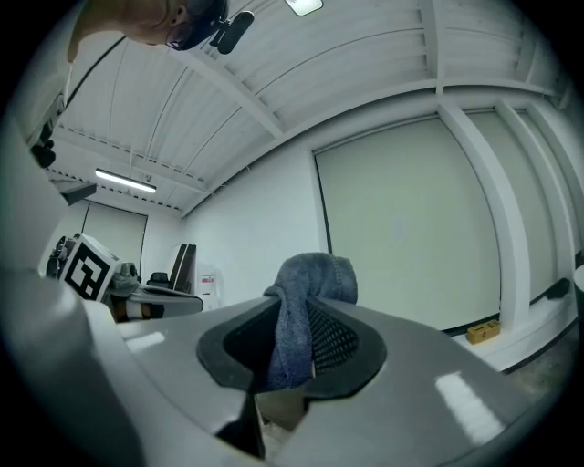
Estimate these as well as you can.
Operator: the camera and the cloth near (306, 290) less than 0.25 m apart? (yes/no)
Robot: Yes.
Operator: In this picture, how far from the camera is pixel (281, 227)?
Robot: 1.33 m.
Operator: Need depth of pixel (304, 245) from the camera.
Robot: 1.17 m.
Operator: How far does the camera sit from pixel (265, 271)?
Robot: 1.34 m.
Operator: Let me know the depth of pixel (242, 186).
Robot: 1.84 m.
